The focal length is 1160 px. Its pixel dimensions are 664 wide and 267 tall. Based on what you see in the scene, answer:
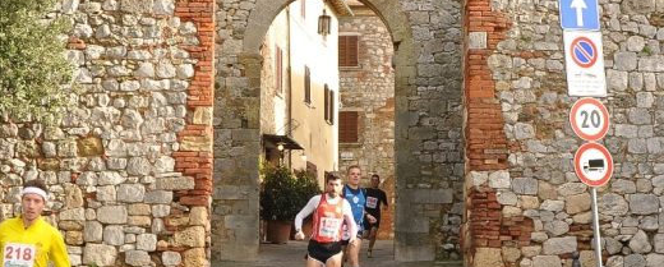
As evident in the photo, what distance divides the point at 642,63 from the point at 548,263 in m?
2.69

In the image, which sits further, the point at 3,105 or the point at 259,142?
the point at 259,142

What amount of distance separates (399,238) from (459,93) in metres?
3.16

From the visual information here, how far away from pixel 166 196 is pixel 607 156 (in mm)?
5587

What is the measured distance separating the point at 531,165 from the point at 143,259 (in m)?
4.71

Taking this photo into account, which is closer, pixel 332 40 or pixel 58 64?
pixel 58 64

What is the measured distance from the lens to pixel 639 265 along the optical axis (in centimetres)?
1360

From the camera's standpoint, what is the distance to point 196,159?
13624mm

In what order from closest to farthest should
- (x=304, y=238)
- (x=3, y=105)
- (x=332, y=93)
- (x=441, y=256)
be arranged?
(x=3, y=105) → (x=441, y=256) → (x=304, y=238) → (x=332, y=93)

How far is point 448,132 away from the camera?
22749 millimetres

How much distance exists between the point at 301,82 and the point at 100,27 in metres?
20.6

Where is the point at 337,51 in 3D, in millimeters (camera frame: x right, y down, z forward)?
(215, -2871, 40813)

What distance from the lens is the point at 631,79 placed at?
13.9 m

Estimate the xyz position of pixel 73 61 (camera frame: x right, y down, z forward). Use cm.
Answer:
(-302, -84, 1367)

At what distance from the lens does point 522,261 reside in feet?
44.7

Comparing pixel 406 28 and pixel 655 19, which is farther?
pixel 406 28

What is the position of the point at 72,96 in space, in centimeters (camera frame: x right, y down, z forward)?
(-303, -43, 1363)

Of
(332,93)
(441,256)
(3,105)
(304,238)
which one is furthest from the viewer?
(332,93)

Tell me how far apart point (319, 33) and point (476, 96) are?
24.1 m

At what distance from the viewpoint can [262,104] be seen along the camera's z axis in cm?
2612

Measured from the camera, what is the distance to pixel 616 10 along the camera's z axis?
13.9 m

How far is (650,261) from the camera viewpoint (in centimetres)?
1361

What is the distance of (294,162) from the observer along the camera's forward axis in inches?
1360
